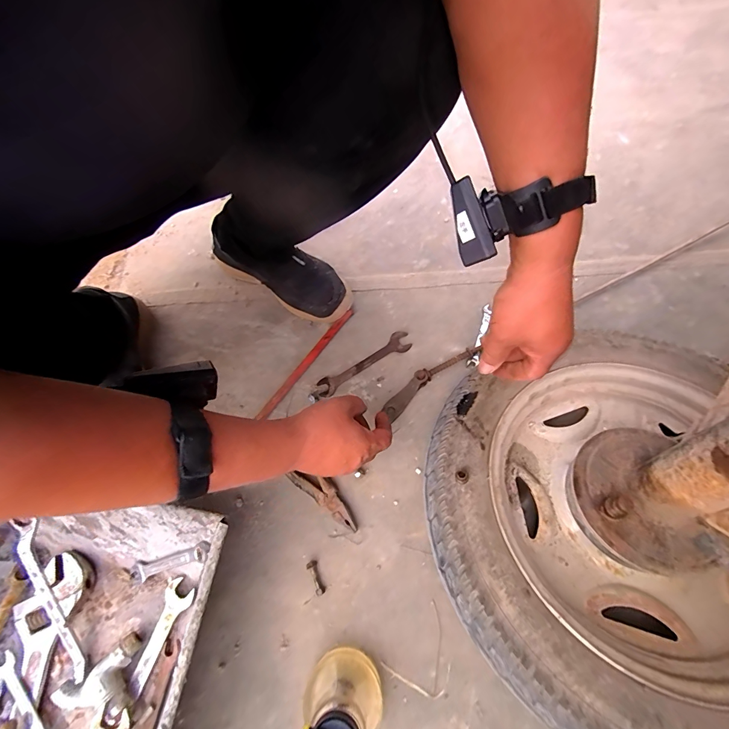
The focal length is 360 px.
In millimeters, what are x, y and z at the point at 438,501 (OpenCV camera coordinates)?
(80, 146, 381)

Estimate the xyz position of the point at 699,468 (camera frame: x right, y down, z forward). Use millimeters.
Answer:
(263, 82, 280)

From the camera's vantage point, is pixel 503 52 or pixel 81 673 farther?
pixel 81 673

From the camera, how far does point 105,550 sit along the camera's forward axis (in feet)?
1.41

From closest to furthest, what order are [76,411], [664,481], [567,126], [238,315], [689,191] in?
[76,411]
[567,126]
[664,481]
[238,315]
[689,191]

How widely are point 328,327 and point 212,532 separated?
1.112 ft

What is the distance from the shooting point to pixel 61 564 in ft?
1.39

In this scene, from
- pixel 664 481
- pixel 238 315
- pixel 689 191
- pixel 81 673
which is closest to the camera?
pixel 664 481

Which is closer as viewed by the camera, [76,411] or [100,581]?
[76,411]

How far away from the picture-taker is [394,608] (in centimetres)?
41.9

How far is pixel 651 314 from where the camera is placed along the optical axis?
561 millimetres

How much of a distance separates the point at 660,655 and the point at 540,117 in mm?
460

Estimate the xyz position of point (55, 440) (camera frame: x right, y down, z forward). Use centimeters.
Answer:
(-17.0, 4.2, 19.6)

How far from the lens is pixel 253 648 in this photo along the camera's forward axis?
40.5cm

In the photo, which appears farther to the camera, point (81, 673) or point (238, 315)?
point (238, 315)

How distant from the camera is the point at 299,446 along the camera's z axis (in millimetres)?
322

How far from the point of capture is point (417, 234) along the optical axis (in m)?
0.66

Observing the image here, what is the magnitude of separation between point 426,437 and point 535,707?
27.9 cm

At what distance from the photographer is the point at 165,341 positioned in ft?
1.94

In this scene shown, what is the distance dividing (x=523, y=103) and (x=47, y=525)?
0.62 metres

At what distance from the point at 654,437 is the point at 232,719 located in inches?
21.48

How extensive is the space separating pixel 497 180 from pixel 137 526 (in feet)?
1.61

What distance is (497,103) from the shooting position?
243 millimetres
